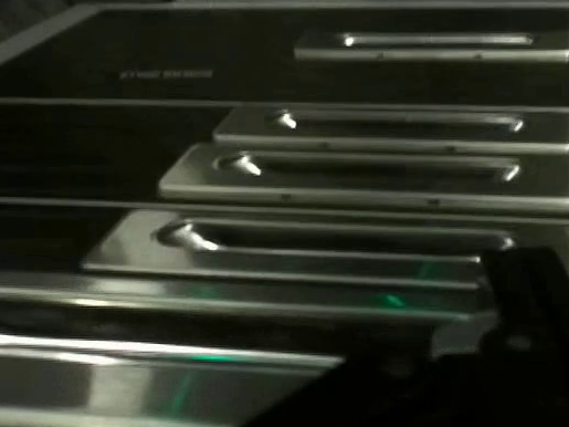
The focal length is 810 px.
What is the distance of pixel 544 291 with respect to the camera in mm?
149

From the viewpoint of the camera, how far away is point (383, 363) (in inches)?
4.75

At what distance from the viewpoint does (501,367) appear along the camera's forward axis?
11.4 cm

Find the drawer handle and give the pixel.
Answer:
[29, 371]

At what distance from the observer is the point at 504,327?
13.2 centimetres
